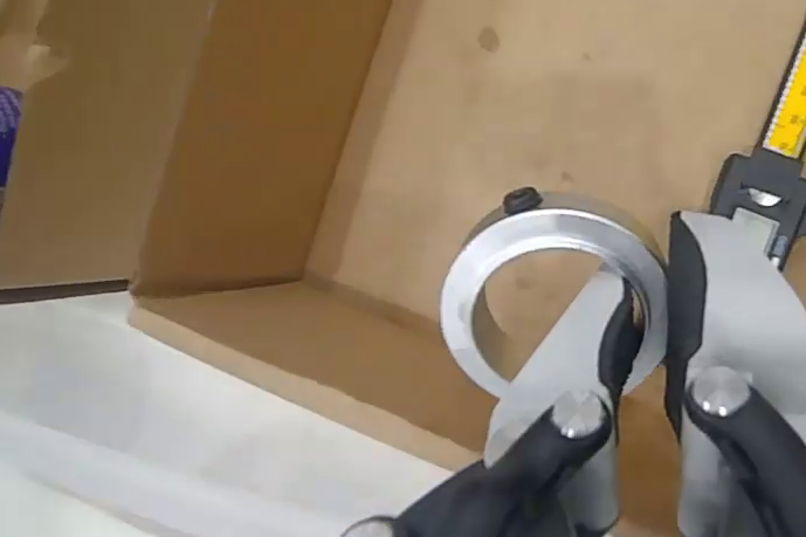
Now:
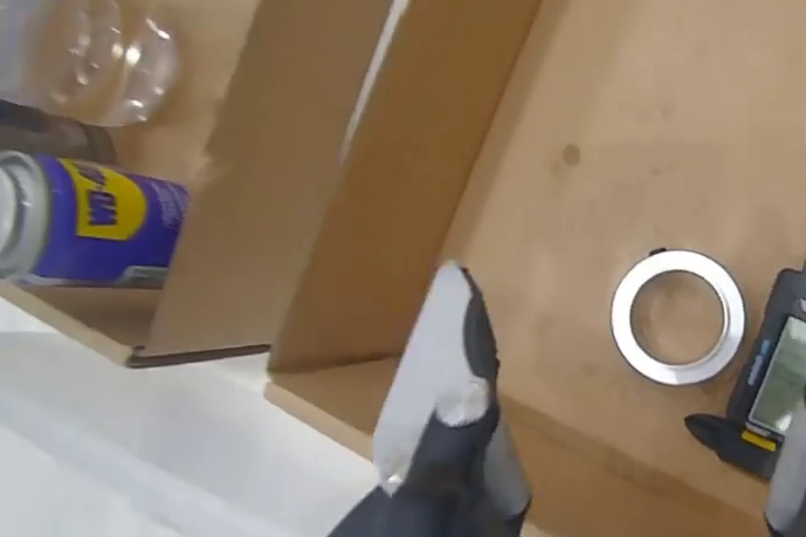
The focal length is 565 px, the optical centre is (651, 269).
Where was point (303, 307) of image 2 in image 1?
[170, 217]
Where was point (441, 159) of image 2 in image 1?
[333, 43]
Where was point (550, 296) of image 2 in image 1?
[473, 203]
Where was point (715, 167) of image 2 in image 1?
[654, 50]
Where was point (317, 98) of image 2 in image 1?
out of view
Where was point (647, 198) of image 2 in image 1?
[579, 86]
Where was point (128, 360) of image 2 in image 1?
out of view
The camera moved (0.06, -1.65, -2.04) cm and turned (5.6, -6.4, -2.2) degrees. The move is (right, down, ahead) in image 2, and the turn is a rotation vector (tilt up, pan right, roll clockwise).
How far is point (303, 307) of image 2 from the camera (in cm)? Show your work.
Match in image 1: (170, 217)
Lens distortion: too large to triangulate
Depth ≈ 18.5 cm
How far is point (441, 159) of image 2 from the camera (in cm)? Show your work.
Match in image 1: (333, 43)
Lens distortion: too large to triangulate
Depth ≈ 21.9 cm
